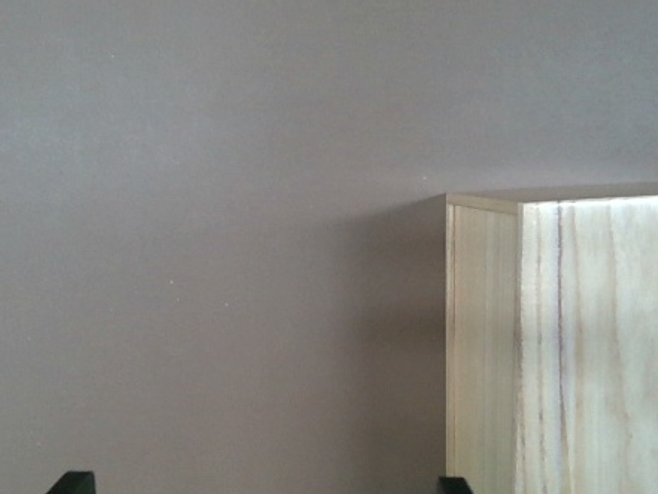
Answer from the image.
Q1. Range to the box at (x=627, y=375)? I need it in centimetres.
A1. 46.2 cm

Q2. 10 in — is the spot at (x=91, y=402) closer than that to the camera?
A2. no

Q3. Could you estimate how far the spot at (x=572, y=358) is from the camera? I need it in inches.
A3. 18.0 in

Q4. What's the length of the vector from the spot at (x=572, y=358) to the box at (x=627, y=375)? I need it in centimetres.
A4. 4.9 cm

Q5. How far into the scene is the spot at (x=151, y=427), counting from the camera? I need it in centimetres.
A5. 65.2 cm

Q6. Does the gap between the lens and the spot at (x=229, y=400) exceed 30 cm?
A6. yes

